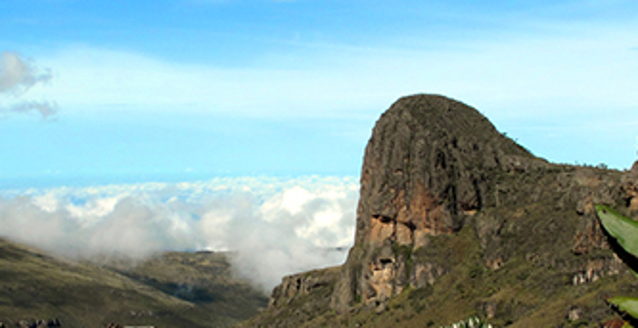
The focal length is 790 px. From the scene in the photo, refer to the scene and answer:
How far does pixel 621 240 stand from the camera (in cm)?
341

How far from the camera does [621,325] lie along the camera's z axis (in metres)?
3.63

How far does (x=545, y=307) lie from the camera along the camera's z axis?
7719cm

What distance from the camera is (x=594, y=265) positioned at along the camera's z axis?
78443 mm

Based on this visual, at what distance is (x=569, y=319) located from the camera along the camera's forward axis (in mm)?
68620
